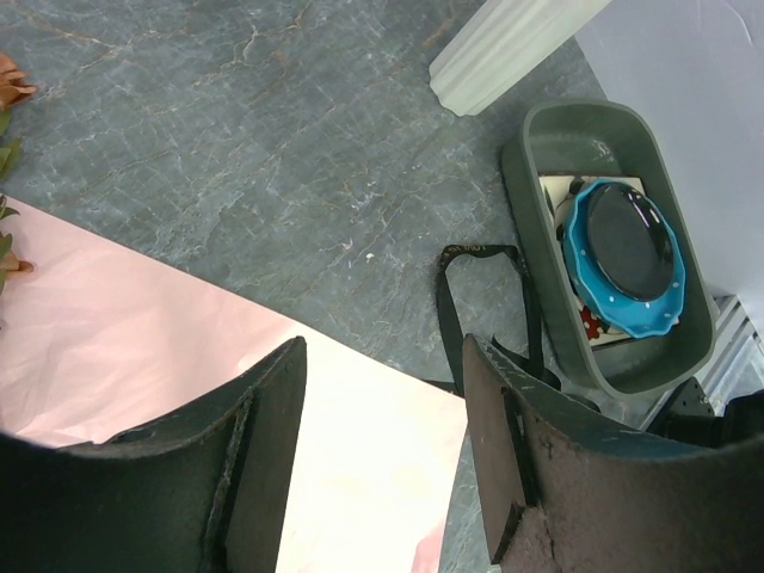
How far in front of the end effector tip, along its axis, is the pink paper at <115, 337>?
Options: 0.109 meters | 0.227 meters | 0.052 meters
0.109 meters
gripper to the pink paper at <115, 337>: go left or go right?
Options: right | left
left
